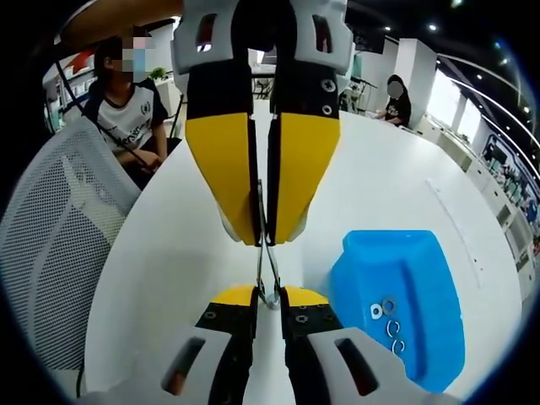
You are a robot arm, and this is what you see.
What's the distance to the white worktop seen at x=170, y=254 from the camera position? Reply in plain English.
Its depth is about 6.2 in.

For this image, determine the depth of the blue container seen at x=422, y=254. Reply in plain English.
Around 5.5 in.

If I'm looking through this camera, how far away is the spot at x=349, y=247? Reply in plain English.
Depth: 4.7 in.

